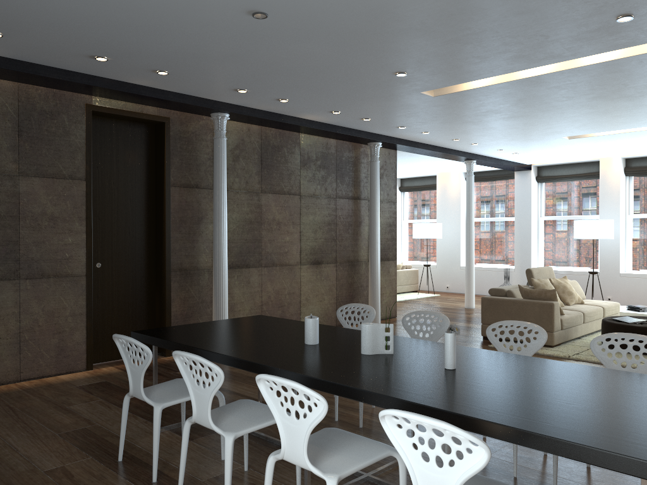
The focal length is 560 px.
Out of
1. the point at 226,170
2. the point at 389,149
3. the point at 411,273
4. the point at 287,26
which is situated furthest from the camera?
the point at 411,273

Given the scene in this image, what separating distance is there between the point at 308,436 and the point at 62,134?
467cm

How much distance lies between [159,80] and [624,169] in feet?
31.6

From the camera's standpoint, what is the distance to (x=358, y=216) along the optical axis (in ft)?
29.5

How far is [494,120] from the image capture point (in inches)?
302

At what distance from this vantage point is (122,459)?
356cm

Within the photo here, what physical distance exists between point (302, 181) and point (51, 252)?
11.8 feet

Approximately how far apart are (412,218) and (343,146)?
22.7 ft

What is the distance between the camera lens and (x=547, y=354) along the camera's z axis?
21.7 feet

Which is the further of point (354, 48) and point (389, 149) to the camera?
point (389, 149)

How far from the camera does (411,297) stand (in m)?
12.8

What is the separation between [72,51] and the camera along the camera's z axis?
4.78 meters

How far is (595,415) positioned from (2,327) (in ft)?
17.0

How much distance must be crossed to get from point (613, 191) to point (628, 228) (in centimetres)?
85

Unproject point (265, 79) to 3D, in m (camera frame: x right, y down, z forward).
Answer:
(-0.58, -1.64, 5.63)

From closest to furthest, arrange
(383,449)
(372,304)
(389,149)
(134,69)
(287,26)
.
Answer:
1. (383,449)
2. (287,26)
3. (134,69)
4. (372,304)
5. (389,149)

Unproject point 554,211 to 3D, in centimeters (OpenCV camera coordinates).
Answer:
(517, -69, 1254)

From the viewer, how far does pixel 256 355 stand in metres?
3.23

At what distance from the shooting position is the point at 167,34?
4.38 m

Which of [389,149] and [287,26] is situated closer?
[287,26]

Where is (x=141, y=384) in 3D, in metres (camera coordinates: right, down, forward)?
(-1.07, 0.84, 3.31)

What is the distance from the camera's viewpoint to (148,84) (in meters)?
5.84

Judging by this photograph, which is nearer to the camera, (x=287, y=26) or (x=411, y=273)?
(x=287, y=26)
